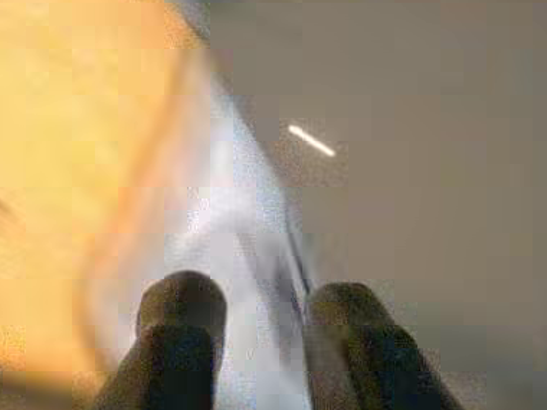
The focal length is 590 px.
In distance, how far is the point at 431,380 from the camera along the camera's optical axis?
75 mm

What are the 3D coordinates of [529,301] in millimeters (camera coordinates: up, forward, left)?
(-140, 865, -364)

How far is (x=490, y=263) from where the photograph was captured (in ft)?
2.872

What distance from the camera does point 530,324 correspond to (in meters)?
0.853

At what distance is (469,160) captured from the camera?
3.106ft

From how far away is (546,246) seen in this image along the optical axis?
899 mm

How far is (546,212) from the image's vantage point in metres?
0.920

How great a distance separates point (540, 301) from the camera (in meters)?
0.868

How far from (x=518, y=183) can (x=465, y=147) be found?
0.314ft

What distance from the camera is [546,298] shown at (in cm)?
87.1

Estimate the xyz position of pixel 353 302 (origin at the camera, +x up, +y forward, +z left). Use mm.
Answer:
(-15, 90, -12)

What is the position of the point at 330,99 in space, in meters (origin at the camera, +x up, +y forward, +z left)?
(0.167, 0.976, -0.089)

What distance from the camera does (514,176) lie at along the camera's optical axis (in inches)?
37.05
